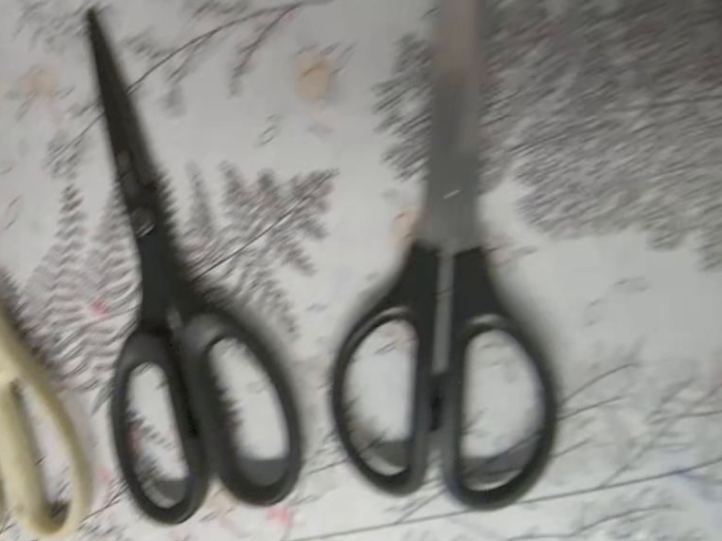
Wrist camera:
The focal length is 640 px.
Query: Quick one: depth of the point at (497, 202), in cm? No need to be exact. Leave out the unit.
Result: 20
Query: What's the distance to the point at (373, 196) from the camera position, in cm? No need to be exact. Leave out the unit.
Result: 21
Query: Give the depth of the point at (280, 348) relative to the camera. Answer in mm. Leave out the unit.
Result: 220
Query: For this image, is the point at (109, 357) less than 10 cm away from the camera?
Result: No.
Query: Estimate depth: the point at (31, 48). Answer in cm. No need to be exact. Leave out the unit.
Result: 23
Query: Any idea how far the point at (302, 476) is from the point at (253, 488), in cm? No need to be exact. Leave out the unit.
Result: 2
